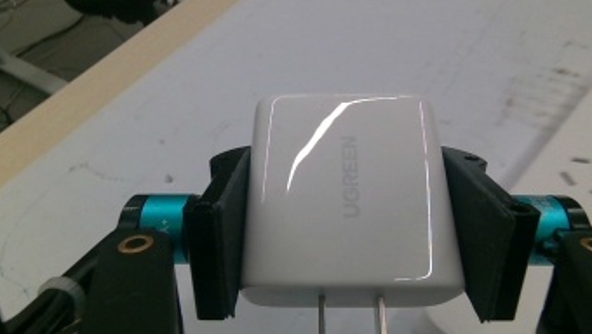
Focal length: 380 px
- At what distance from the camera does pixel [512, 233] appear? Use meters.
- 0.065 metres
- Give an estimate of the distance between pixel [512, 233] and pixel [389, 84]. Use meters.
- 0.209 metres
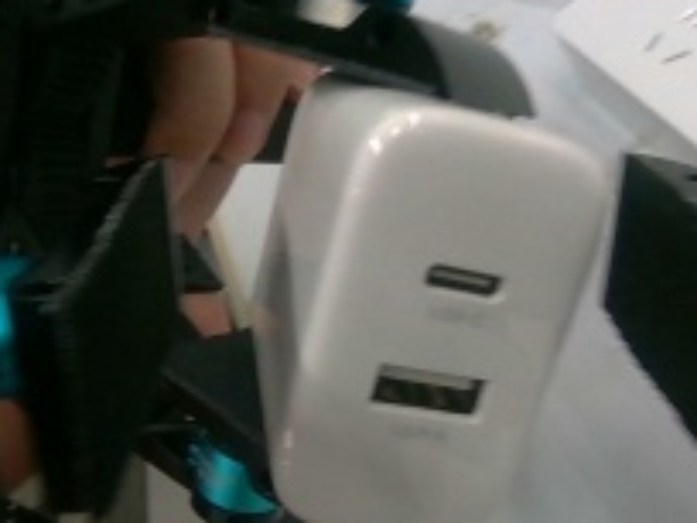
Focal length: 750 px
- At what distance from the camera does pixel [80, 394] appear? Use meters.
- 0.075 metres
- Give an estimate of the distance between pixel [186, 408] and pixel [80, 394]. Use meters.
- 0.042 metres
